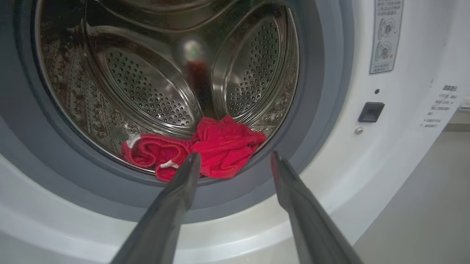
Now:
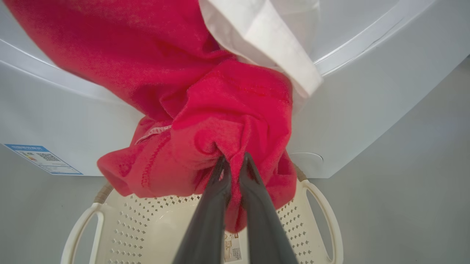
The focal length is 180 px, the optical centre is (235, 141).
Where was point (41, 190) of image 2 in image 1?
out of view
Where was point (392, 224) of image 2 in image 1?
out of view
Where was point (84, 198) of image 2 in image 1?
out of view
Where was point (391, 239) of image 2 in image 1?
out of view
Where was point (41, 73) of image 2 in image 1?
[96, 254]
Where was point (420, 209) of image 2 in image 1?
out of view
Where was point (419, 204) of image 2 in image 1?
out of view
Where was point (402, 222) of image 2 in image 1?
out of view
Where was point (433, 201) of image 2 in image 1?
out of view
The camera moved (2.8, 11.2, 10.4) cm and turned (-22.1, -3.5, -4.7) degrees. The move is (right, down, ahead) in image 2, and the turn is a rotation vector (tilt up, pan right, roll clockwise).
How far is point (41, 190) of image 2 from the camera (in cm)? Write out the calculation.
In image 1: out of view, so can't triangulate
Depth by eye ~ 35.9 cm
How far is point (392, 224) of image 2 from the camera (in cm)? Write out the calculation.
In image 1: out of view, so can't triangulate
Depth by eye ~ 38.8 cm
